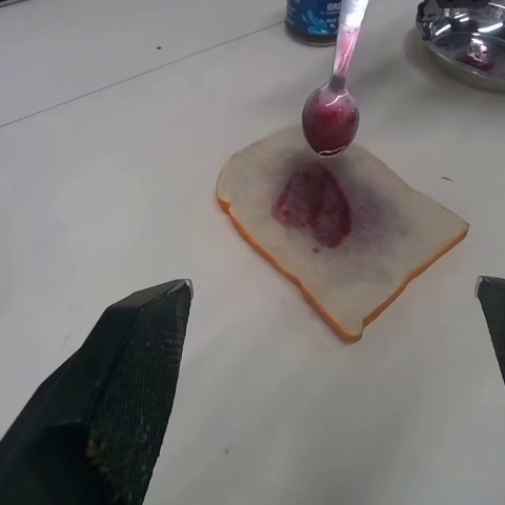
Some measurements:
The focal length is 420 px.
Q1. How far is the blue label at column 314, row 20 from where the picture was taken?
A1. Approximately 34.2cm.

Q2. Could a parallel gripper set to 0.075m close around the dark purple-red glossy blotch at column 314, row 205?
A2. Yes

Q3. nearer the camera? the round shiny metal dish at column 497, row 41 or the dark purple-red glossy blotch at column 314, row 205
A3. Looks like the dark purple-red glossy blotch.

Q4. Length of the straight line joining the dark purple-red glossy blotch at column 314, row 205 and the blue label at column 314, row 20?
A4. That's roughly 19.6cm.

